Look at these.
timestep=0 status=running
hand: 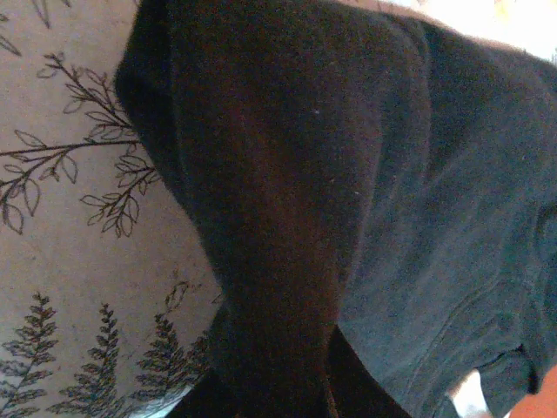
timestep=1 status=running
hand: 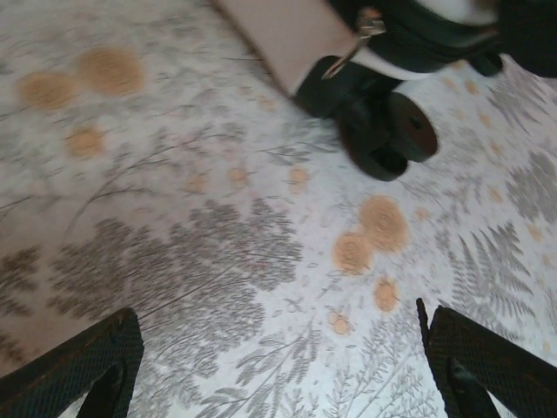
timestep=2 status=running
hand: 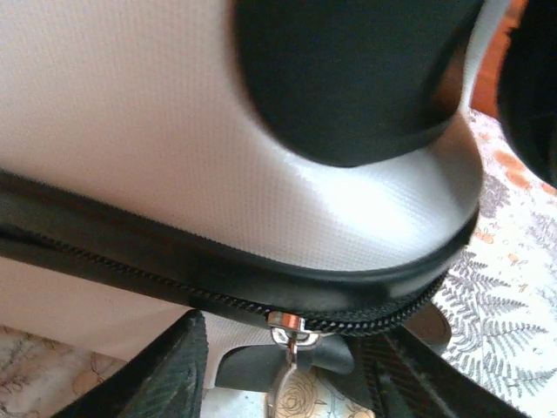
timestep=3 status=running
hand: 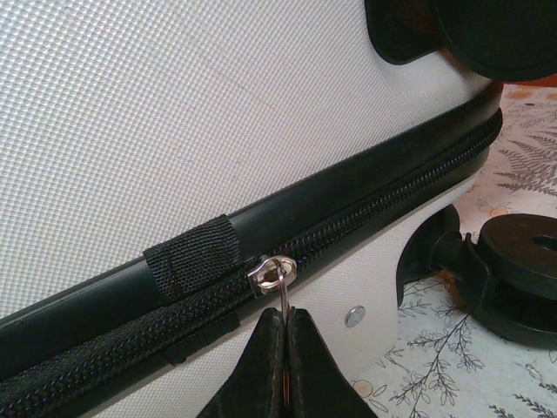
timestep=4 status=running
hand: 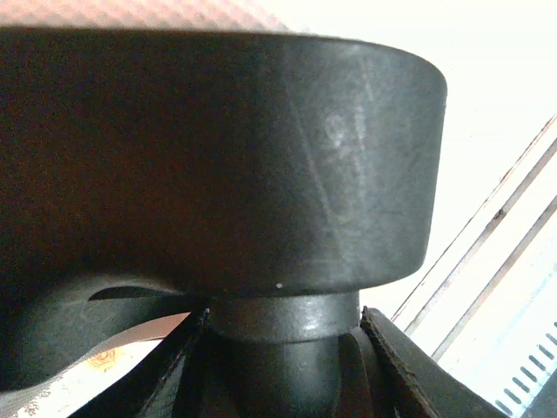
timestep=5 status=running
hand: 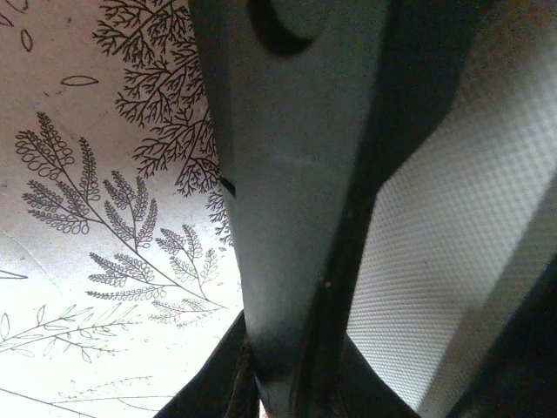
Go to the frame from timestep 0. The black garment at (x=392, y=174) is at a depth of 4.2 in.
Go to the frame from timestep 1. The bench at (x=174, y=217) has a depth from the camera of 8.0 in.
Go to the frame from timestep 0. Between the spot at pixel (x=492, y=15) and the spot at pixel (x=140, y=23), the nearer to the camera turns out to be the spot at pixel (x=140, y=23).
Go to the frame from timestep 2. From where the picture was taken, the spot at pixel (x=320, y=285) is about 2.6 in away.
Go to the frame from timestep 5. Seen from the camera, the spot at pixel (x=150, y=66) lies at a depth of 3.4 in.
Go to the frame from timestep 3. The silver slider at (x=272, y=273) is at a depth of 3.9 in.
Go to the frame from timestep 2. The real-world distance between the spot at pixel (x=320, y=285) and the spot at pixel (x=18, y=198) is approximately 2.4 in.
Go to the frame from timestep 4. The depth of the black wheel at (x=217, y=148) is 2.2 in.
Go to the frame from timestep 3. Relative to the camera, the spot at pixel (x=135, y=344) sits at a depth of 3.7 in.
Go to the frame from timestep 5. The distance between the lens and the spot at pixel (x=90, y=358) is 4.5 in.
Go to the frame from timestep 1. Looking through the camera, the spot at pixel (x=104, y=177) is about 7.7 in away.
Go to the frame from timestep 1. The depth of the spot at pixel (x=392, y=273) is 9.9 in.
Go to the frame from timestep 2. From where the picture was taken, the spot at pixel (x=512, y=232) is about 12.4 in away.
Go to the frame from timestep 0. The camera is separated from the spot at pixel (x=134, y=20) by 2.5 in.
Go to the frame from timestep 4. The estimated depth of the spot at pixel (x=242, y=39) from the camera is 2.1 in.
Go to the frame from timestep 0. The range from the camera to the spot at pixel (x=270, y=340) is 2.8 in.
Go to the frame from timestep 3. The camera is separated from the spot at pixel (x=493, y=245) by 6.3 in.
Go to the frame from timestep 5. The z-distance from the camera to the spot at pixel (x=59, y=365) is 4.3 in.
